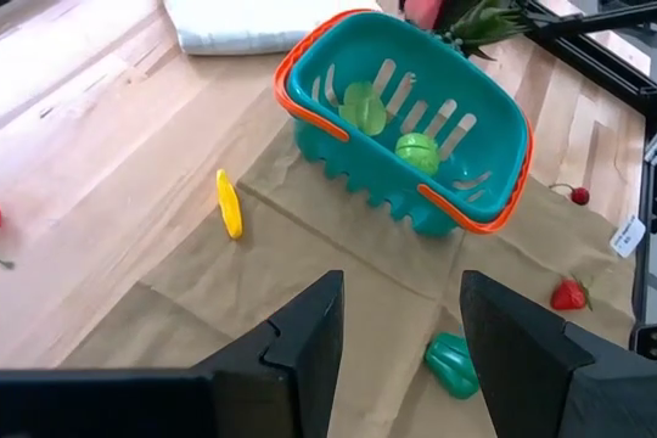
Q: If the gripper were lined up over the red toy strawberry at (570, 298) but meant to reach the green toy pepper at (448, 359), which way should it shift in the image, left or right? Return JSON.
A: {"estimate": "left"}
Q: A crop window is centered on the green toy pepper at (448, 359). To re-center it on the red toy strawberry at (570, 298), which way should it slide, right or left? Return JSON.
A: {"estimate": "right"}
